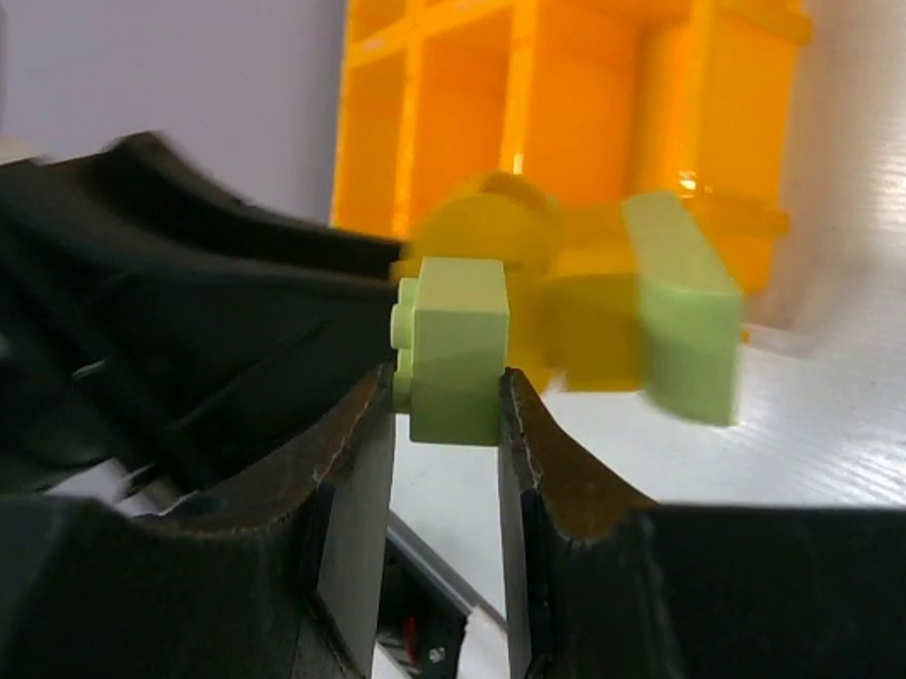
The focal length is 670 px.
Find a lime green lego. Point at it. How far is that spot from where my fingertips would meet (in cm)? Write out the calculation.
Where the fingertips would meet: pixel (448, 383), depth ≈ 14.9 cm
Lime green lego: pixel (449, 319), depth ≈ 13.3 cm
Forward = object depth - fingertip depth = 13.3 - 14.9 = -1.6 cm
Right of the fingertips ≈ 0.1 cm
Down from the fingertips ≈ -1.5 cm
Total distance = sqrt(forward^2 + right^2 + down^2) = sqrt((-1.6)^2 + 0.1^2 + (-1.5)^2) = 2.2 cm
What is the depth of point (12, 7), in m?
0.61
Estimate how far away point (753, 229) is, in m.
0.30
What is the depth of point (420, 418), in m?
0.14
